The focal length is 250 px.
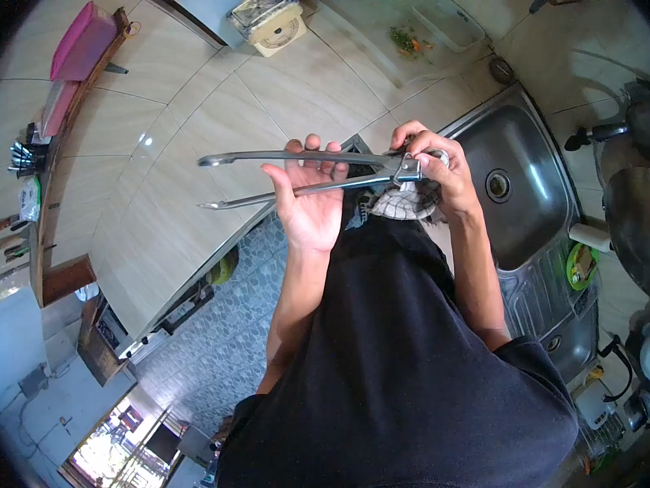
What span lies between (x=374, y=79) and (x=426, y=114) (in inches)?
6.42

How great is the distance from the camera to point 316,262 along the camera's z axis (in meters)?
0.32

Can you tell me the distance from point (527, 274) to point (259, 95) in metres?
0.96

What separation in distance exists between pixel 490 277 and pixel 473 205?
0.13 m

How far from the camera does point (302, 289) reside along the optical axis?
0.34 meters

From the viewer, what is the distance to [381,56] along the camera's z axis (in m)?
0.51

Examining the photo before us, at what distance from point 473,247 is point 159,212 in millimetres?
912

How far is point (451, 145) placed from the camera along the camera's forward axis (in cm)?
23.3

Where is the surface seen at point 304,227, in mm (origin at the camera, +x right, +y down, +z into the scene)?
(-24, -19, 286)

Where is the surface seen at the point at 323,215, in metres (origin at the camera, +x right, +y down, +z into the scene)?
(-0.002, -0.034, 0.303)

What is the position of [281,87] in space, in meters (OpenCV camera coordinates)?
(-0.122, -0.422, 0.574)

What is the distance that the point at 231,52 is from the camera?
0.57 m

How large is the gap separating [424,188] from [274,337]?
1.054 ft

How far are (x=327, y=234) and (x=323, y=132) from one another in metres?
0.39

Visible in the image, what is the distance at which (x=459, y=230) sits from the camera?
0.997 ft

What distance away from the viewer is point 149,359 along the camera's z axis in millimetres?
2328

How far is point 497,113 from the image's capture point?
540mm

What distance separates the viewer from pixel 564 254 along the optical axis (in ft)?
1.80
